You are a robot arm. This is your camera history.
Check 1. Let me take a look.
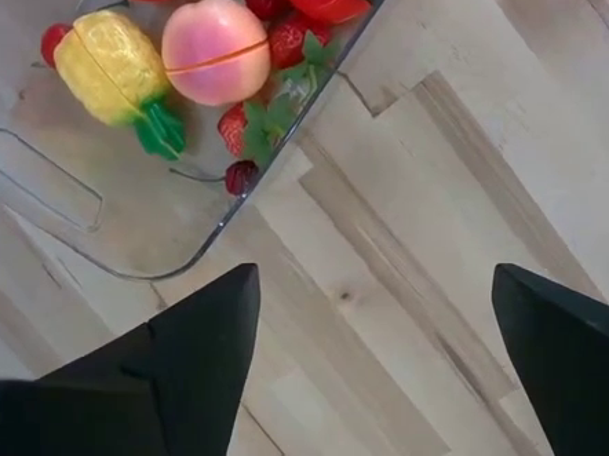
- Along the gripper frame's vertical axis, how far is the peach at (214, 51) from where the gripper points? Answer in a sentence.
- According to the wrist camera, the peach at (214, 51) sits relative to the claw's center line at 2.0 inches up.
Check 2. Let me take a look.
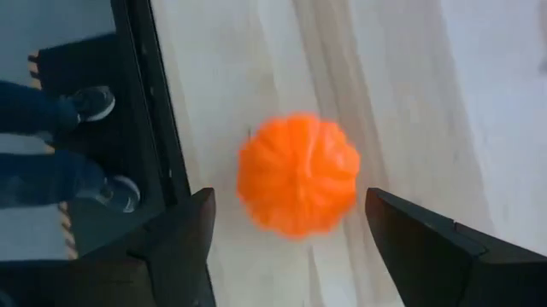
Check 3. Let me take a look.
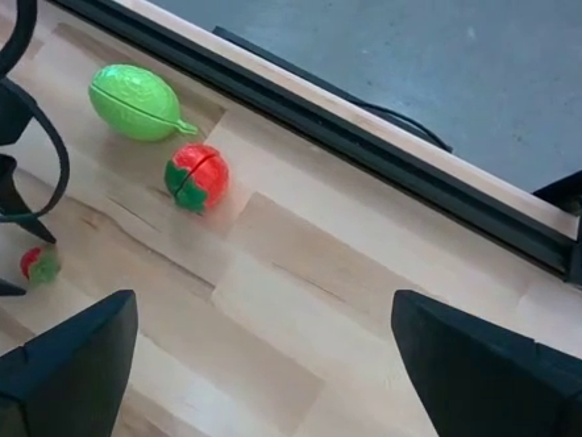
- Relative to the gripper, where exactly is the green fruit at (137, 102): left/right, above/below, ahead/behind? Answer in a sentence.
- Relative to the gripper's fingertips, the green fruit at (137, 102) is positioned 3.1 inches to the left, 1.5 inches up and 8.5 inches forward.
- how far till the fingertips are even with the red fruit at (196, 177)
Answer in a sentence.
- Only counting the approach direction, the red fruit at (196, 177) is forward of the fingertip plane by 7.1 inches.
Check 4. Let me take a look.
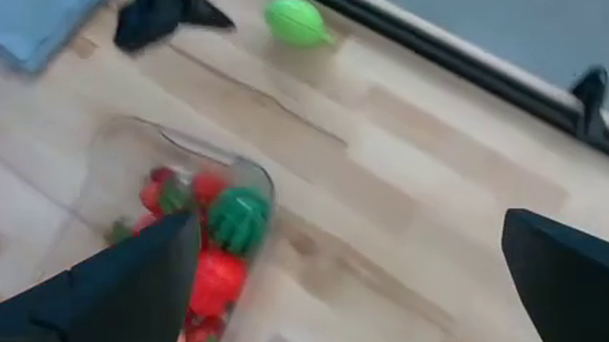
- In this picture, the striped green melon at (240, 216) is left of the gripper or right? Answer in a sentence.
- To grasp the striped green melon at (240, 216), the jaws have to slide left.
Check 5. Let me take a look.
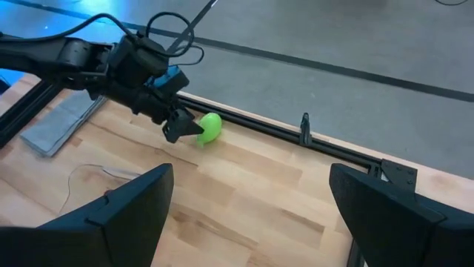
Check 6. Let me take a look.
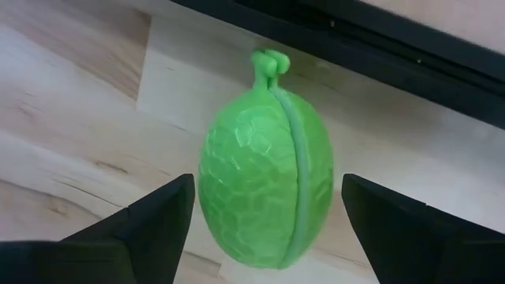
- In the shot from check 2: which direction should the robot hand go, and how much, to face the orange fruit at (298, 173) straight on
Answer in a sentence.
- To line the gripper up with the orange fruit at (298, 173), it should move 0.0 inches to the left and 0.4 inches up.
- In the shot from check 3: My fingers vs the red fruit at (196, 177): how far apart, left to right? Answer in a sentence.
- To be in line with the red fruit at (196, 177), the fingertips should slide 1.4 inches to the left.
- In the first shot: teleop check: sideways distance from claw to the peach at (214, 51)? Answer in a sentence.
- Laterally, the peach at (214, 51) lies away from the gripper tips by 2.9 inches to the left.
